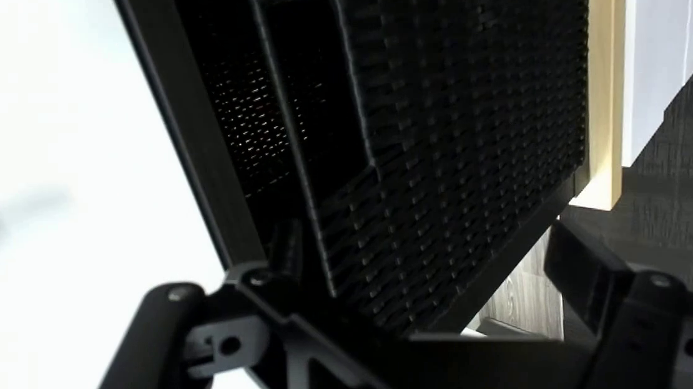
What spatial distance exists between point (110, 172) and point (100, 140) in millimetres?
11

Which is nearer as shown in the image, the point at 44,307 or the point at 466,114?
the point at 44,307

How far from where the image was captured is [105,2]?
140mm

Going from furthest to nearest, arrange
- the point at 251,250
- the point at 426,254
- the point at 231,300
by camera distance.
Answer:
the point at 426,254, the point at 251,250, the point at 231,300

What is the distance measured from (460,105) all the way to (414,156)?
0.050 meters

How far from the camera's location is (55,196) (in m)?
0.139

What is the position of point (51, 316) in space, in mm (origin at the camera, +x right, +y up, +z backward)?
(-93, -39, -144)

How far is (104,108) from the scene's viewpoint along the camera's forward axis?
14.5 cm

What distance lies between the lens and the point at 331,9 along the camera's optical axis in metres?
0.190

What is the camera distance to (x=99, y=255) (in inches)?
5.97

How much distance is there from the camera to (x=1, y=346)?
5.33 inches

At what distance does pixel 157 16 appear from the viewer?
14.8cm

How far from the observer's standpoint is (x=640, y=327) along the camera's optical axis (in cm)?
9.2

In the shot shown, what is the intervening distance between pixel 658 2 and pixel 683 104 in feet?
2.755

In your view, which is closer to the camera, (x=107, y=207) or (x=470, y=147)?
(x=107, y=207)

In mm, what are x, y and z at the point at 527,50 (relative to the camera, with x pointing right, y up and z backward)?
(124, 99, -315)

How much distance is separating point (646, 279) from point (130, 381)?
12.1 centimetres

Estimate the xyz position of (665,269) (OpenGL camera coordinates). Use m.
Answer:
(0.938, -0.221, -1.363)

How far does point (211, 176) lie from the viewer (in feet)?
0.563

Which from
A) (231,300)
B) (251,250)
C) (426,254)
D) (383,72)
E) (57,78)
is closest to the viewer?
(231,300)

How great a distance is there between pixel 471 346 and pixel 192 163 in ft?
0.381

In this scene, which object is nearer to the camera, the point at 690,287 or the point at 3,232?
the point at 3,232
